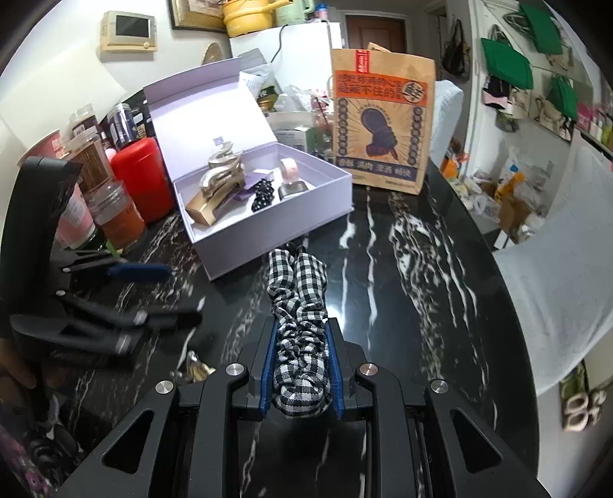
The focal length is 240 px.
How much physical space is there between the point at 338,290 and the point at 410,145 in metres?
0.249

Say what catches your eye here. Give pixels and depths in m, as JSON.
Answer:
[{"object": "checked scrunchie", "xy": [301, 307], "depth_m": 0.115}]

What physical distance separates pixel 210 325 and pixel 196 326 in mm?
17

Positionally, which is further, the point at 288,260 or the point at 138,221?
the point at 138,221

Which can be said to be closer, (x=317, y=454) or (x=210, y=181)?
(x=317, y=454)

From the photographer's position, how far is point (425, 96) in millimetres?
238

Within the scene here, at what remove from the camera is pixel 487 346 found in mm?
168

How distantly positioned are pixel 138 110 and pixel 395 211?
22.60 inches

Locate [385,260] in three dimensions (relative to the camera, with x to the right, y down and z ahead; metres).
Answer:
(0.097, -0.002, 0.263)

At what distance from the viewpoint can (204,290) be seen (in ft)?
0.853

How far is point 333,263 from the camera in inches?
10.53

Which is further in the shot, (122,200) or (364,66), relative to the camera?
(122,200)

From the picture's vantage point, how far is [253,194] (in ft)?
1.292

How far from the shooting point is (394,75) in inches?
9.16

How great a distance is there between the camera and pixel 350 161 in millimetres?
361

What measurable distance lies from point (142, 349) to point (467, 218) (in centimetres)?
48.2

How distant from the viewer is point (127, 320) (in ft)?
0.364

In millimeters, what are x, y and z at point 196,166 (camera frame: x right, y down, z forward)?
(-195, -176, 379)
